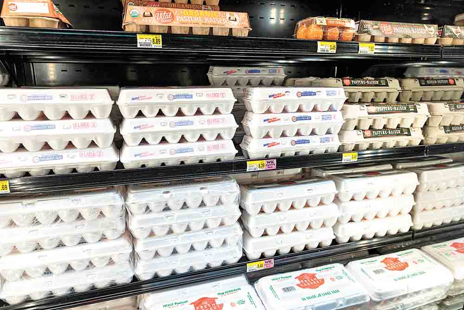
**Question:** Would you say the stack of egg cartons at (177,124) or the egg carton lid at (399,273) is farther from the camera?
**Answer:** The egg carton lid, by depth.

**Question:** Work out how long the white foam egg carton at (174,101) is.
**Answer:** It's about 28.8 cm long.

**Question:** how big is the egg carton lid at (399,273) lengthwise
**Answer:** Looks like 29.5 cm.

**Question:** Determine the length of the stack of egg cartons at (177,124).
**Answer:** Approximately 28.7 cm.

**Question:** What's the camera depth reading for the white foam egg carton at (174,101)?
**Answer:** It's roughly 94.8 cm from the lens.

